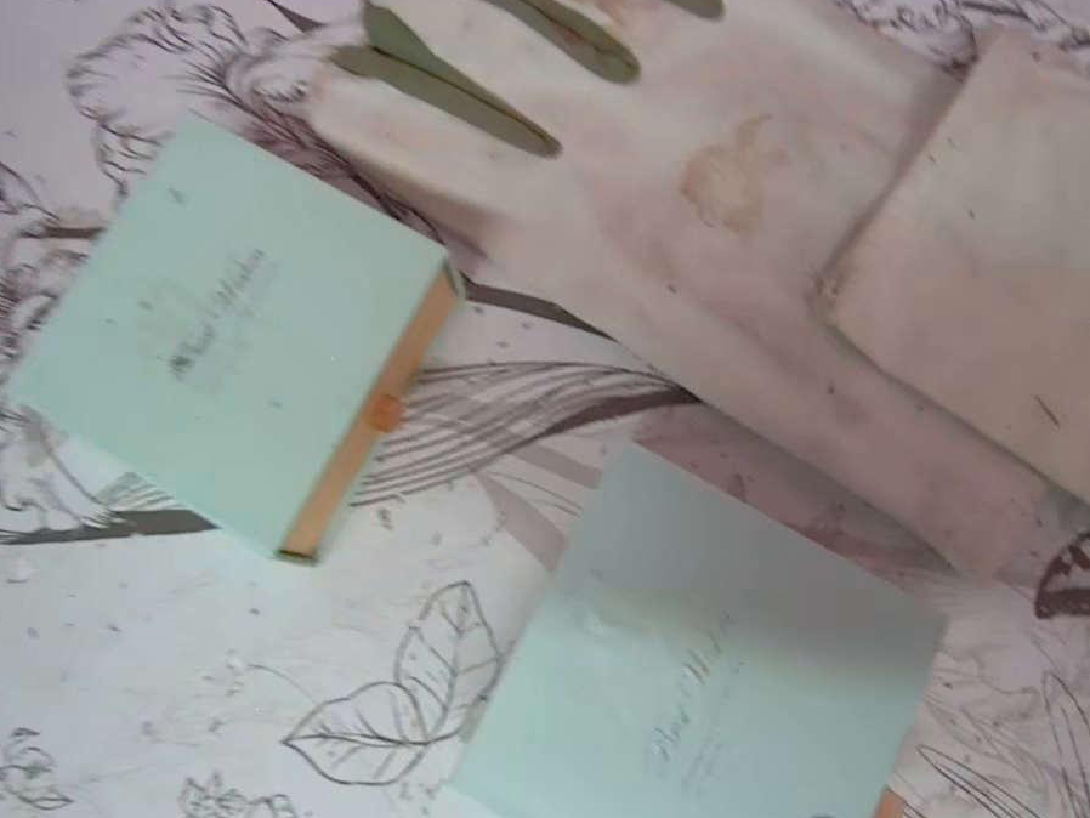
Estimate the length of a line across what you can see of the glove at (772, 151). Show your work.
Actual span ~ 12.8 cm
Opposite edges: (638, 352), (859, 23)
Span in the image = sqrt((859 - 638)**2 + (352 - 23)**2) = 396 px
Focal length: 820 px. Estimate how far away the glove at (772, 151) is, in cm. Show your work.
Depth = focal length * actual span / span in the image = 820 * 12.8 / 396 = 26.5 cm
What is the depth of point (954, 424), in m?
0.241
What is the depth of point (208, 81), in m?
0.283
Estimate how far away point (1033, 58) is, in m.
0.251
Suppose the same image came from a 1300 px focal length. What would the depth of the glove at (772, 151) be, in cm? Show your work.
Depth = focal length * actual span / span in the image = 1300 * 12.8 / 396 = 42.0 cm
